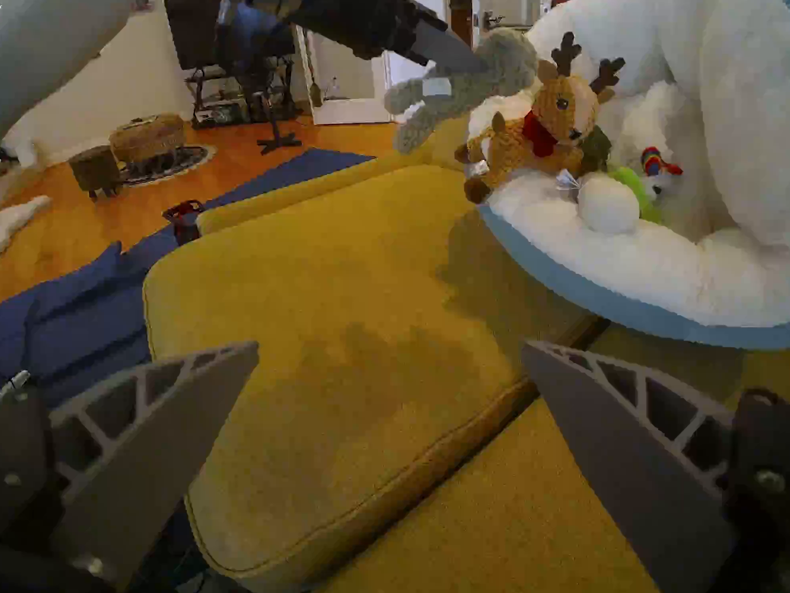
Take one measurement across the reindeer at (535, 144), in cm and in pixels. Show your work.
Real span ~ 21.5 cm
Edge pixels: (480, 203), (617, 58)
Span in the image = sqrt((617 - 480)**2 + (203 - 58)**2) = 199 px
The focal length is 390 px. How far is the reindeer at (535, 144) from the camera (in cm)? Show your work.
Distance from the camera = focal length * real span / span in the image = 390 * 21.5 / 199 = 42.1 cm
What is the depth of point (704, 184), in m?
0.438
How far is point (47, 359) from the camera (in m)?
1.364
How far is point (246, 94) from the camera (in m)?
3.979
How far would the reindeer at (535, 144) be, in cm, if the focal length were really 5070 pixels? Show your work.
Distance from the camera = focal length * real span / span in the image = 5070 * 21.5 / 199 = 547.8 cm
